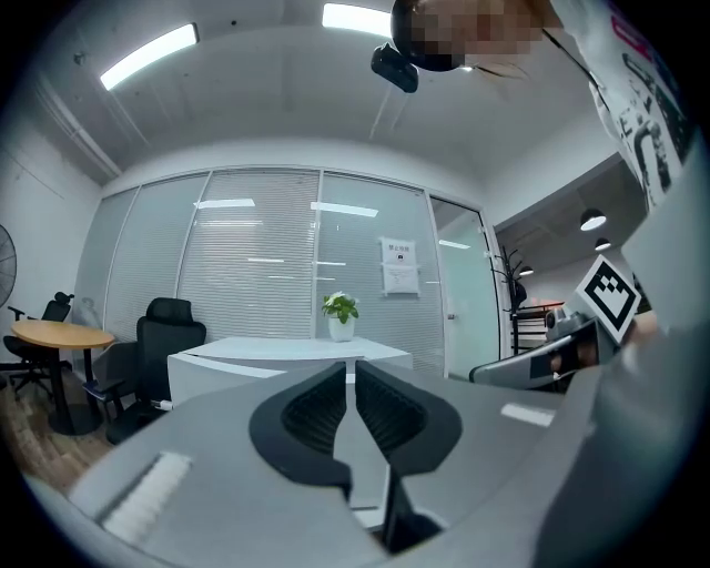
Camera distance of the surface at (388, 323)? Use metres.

1.25 m

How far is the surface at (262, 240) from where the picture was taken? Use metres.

1.16 m

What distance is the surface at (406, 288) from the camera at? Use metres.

1.34 m

